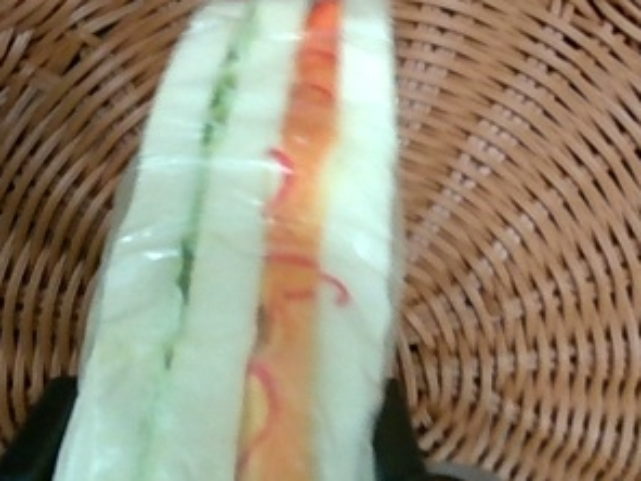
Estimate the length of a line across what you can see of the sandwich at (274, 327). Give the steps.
Physical size ≈ 5.2 cm
Opposite edges: (90, 313), (392, 336)
Size in the image = √((392 - 90)² + (336 - 313)²) = 303 px
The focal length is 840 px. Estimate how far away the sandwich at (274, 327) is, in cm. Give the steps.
Distance = focal length · physical size / size in the image = 840 · 5.2 / 303 = 14.4 cm
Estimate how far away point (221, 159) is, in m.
0.161
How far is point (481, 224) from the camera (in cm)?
22.1
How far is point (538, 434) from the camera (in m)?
0.224
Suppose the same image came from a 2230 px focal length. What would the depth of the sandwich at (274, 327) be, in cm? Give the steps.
Distance = focal length · physical size / size in the image = 2230 · 5.2 / 303 = 38.3 cm
